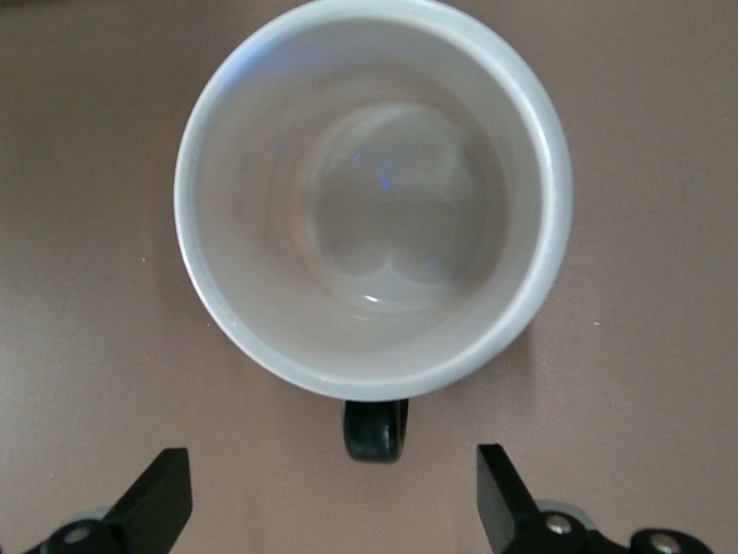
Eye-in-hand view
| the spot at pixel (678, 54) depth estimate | 18 cm |
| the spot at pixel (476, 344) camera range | 11 cm |
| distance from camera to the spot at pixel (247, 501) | 22 cm |
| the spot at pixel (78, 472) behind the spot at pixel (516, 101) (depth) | 12 cm |
